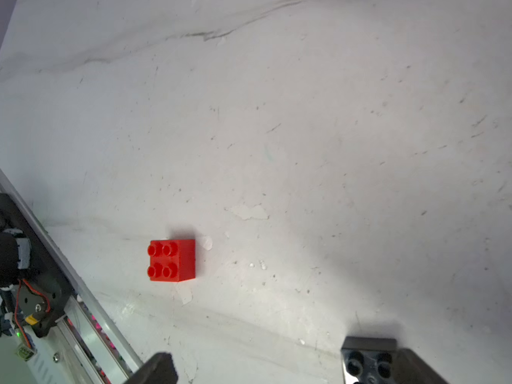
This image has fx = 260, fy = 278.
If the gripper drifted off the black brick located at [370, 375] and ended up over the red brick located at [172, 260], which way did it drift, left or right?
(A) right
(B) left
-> B
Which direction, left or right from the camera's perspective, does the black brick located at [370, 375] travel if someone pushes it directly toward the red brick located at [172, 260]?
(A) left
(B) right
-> A
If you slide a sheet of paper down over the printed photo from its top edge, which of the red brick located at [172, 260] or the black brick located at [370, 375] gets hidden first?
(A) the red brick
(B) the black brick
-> A
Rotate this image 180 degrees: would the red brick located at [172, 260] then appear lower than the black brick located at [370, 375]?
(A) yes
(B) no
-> A
